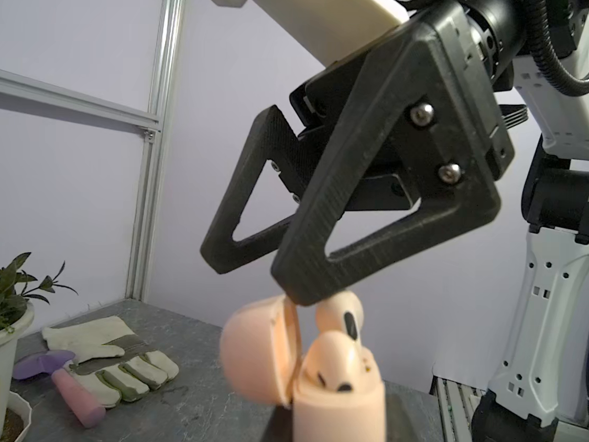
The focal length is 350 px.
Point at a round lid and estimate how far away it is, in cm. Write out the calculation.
Location: (257, 353)
Edges: (220, 343), (298, 352)
Apparent span = sqrt((298 - 220)^2 + (352 - 343)^2) = 79 px
Actual span: about 1.9 cm
Distance from the camera = focal length * actual span / apparent span = 350 * 1.9 / 79 = 8.4 cm
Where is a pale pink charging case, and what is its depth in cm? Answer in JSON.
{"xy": [338, 440], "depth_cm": 6.9}
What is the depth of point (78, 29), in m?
0.629
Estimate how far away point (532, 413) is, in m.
0.355
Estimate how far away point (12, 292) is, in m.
0.371
